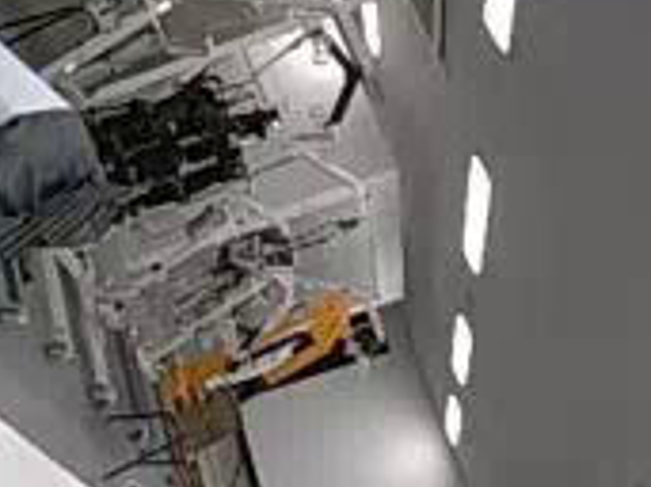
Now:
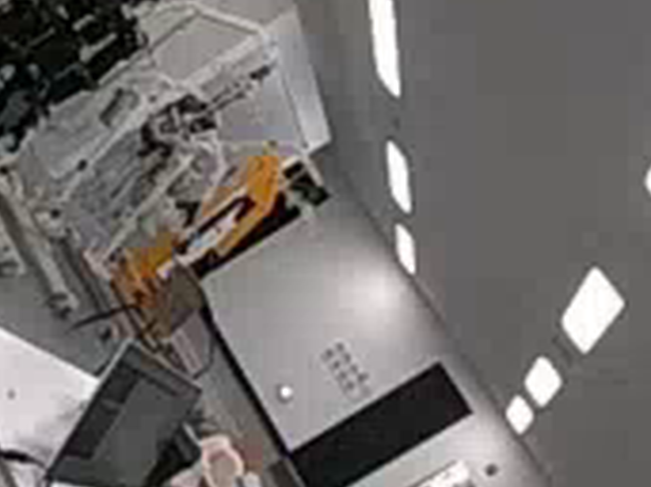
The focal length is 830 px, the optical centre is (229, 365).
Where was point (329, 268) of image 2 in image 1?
[373, 419]
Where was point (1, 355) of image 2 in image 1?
[4, 458]
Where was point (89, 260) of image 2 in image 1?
[139, 357]
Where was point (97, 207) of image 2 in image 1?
[160, 310]
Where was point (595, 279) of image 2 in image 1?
out of view
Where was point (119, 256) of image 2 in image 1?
[170, 360]
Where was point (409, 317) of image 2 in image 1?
out of view
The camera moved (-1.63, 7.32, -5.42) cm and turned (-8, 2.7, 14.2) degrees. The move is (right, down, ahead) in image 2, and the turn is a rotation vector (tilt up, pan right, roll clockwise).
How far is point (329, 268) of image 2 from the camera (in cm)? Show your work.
Match in image 1: (373, 419)
Lens distortion: small
With the camera's turn undone = (373, 419) rotated by (8, -2.7, -14.2) degrees = (328, 272)
Shift in y = 272 - 268 = 4 px, too small to triangulate
Estimated depth ~ 820.8 cm
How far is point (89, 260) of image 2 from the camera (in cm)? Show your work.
Match in image 1: (139, 357)
Lens distortion: small
With the camera's turn undone = (139, 357) rotated by (8, -2.7, -14.2) degrees = (85, 269)
Shift in y = 269 - 260 = 9 px, too small to triangulate
Estimated depth ~ 570.7 cm
